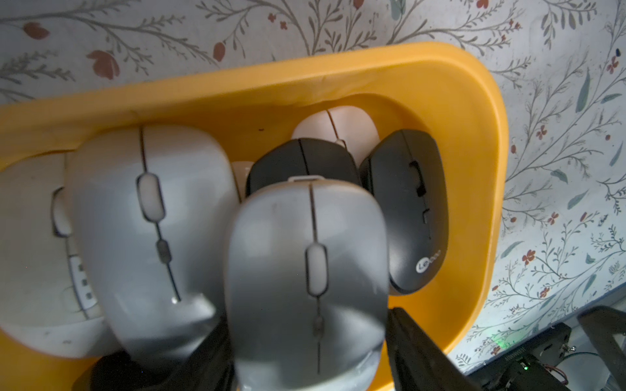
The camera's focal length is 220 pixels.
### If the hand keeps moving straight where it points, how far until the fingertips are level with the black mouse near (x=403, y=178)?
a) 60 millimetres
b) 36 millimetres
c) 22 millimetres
b

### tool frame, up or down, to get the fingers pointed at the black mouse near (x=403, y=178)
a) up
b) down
a

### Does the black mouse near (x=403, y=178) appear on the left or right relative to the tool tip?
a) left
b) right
b

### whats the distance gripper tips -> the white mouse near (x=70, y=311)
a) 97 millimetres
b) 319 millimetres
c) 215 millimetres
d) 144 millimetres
a

